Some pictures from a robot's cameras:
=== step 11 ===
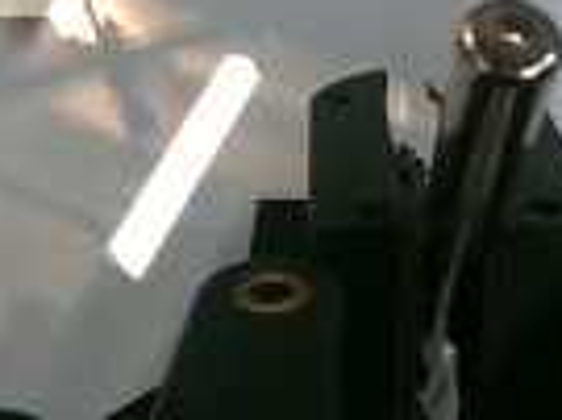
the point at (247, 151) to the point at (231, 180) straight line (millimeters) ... 5
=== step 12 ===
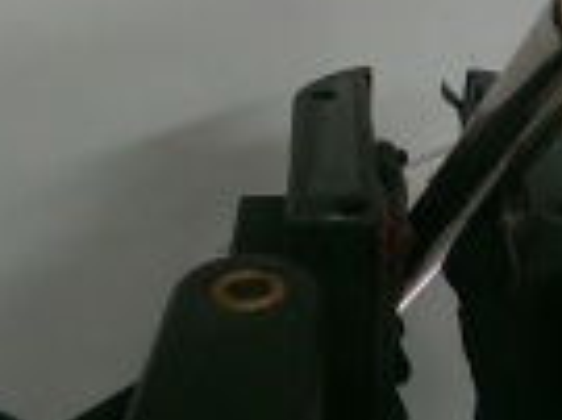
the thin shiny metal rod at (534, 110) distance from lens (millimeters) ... 74
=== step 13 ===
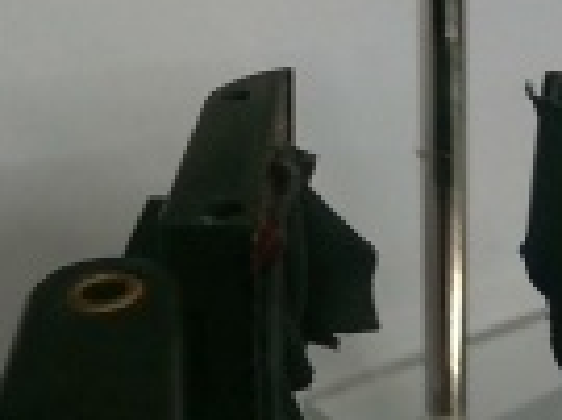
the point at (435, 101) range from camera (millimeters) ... 109
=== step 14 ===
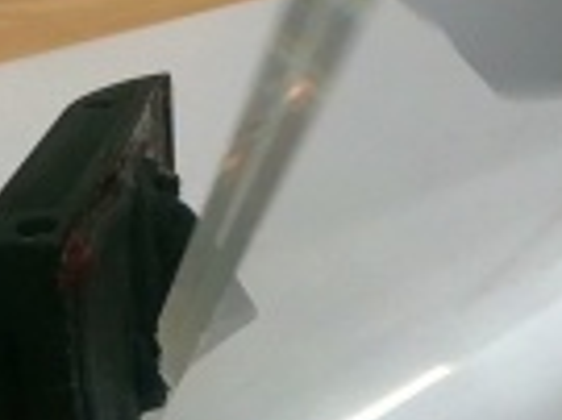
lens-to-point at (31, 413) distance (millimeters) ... 77
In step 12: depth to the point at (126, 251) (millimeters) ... 118
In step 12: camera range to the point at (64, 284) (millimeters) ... 115
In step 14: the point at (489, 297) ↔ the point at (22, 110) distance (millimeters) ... 155
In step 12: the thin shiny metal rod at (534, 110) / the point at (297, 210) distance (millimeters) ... 22
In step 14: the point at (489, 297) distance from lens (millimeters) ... 246
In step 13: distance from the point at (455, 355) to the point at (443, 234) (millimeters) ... 35
